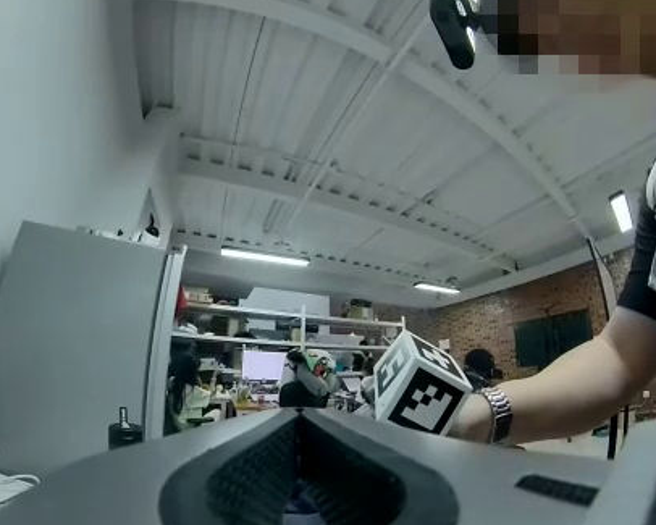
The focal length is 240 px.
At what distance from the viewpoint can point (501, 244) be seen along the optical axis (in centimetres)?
364.0

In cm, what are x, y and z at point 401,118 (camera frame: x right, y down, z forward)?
(59.4, -113.9, 181.5)

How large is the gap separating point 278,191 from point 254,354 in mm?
1851

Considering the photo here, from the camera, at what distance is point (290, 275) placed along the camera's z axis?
13.456 feet

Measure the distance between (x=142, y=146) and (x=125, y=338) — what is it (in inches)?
57.23

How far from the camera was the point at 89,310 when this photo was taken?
48.3cm

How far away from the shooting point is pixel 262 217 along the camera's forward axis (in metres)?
3.061

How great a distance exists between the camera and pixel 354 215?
2.723 meters

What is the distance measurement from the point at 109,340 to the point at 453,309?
5714 mm

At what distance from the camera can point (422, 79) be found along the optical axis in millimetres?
1323

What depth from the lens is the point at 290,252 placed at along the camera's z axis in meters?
3.977

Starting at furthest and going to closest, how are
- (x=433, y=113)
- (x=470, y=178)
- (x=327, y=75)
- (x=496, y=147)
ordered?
(x=470, y=178) > (x=496, y=147) > (x=433, y=113) > (x=327, y=75)

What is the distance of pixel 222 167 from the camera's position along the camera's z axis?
7.093 ft

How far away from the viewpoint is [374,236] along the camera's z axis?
11.657 ft

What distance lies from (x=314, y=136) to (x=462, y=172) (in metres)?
1.493

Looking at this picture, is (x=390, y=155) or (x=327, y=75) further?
(x=390, y=155)

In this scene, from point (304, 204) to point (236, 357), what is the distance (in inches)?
86.07

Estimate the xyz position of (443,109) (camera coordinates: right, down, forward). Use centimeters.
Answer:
(90.2, -118.7, 169.9)

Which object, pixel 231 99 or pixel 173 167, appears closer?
pixel 231 99

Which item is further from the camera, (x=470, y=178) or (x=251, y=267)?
(x=251, y=267)

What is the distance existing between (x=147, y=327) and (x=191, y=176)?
6.237ft

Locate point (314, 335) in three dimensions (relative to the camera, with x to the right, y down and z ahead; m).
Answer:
(-0.222, 1.246, 4.058)

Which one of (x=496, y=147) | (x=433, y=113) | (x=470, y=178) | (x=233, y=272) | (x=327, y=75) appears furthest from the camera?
(x=233, y=272)
